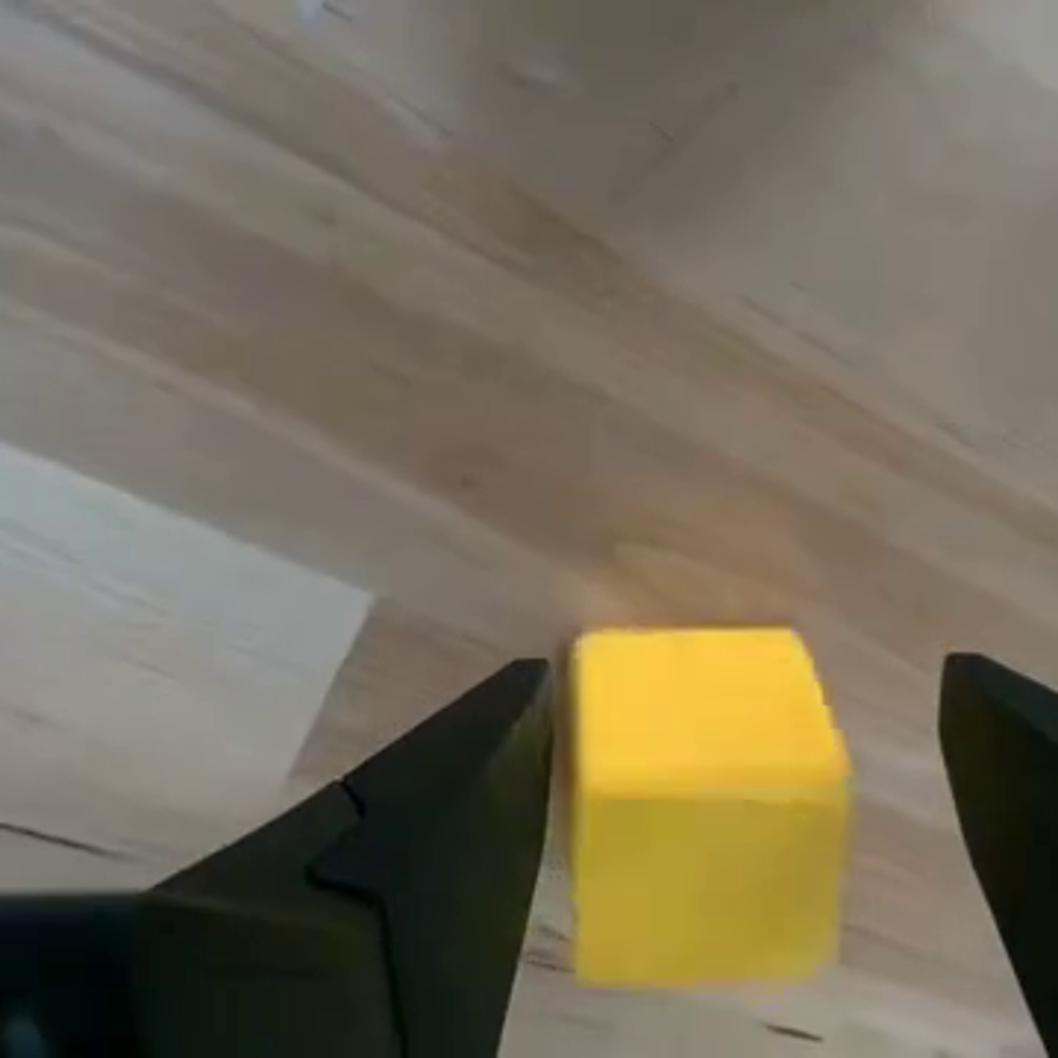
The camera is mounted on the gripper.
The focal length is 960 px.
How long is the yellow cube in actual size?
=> Roughly 0.042 m at its longest.
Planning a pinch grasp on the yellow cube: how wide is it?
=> About 0.028 m, judging by the image.
